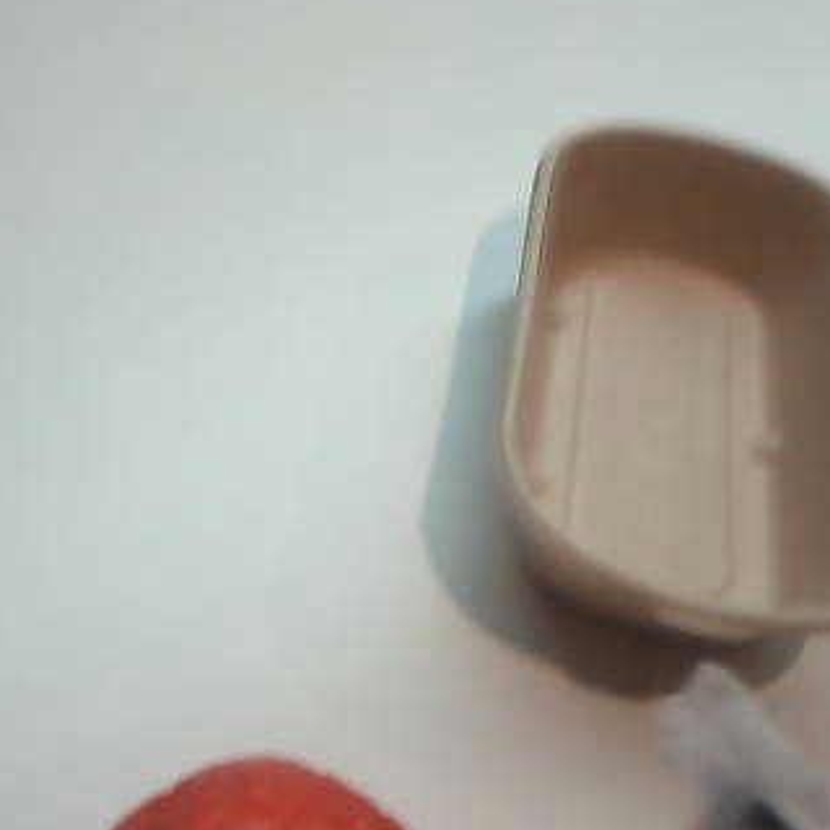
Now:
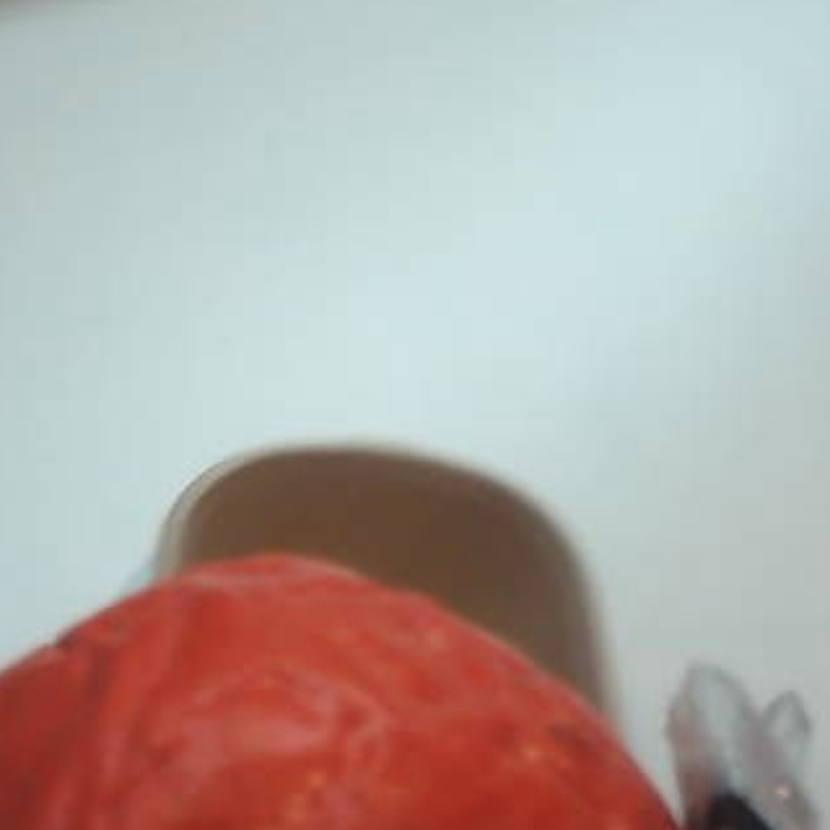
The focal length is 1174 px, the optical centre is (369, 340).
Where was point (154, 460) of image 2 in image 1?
[509, 156]
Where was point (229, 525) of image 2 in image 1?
[579, 176]
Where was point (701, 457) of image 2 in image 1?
out of view
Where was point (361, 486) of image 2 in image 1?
[683, 170]
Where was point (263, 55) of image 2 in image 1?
out of view
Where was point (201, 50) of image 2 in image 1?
out of view
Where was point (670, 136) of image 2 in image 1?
out of view
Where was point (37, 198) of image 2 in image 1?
out of view
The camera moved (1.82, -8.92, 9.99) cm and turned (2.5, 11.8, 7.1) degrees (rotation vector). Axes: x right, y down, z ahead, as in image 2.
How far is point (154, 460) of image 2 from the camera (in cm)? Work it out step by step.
Match in image 1: (509, 156)
Lens distortion: small
With the camera's turn undone = (509, 156) rotated by (-2.5, -11.8, -7.1) degrees = (246, 208)
Parallax in y = 208 - 460 = -252 px
Pixels from centre = 208 - 340 = -132 px
Depth = (focal length * move down - pixels from centre * move ahead) / parallax = (1174 * (-8.92) - (-132) * 9.99) / (-252) = (-10472.08 - (-1318.68)) / (-252) = -9153.4 / (-252) = 36.3 cm
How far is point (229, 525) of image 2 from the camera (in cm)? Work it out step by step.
Match in image 1: (579, 176)
Lens distortion: small
With the camera's turn undone = (579, 176) rotated by (-2.5, -11.8, -7.1) degrees = (317, 220)
Parallax in y = 220 - 525 = -305 px
Pixels from centre = 220 - 340 = -120 px
Depth = (focal length * move down - pixels from centre * move ahead) / parallax = (1174 * (-8.92) - (-120) * 9.99) / (-305) = (-10472.08 - (-1198.8)) / (-305) = -9273.28 / (-305) = 30.4 cm
